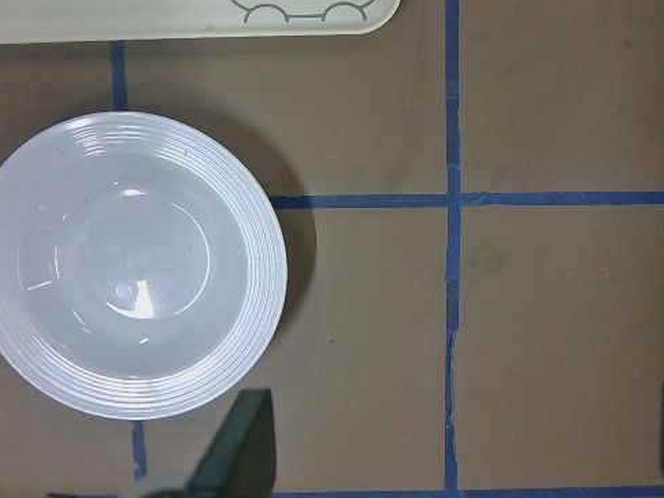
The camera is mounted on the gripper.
Am I, at my fingertips, closer than 70cm to the plate at pixel (x=132, y=252)? Return a boolean.
True

